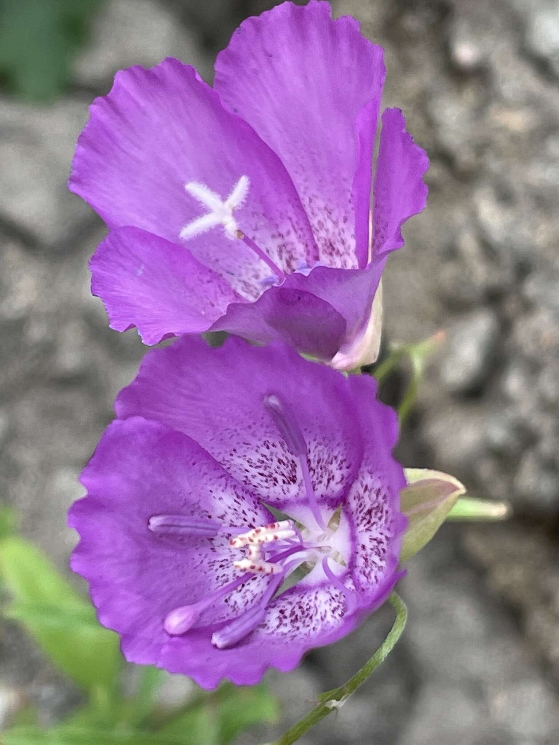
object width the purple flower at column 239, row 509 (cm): 3.5
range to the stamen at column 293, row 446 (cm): 13.6
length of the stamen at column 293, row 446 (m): 0.015
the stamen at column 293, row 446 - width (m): 0.002
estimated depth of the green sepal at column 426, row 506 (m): 0.131
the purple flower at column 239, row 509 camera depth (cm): 14.2
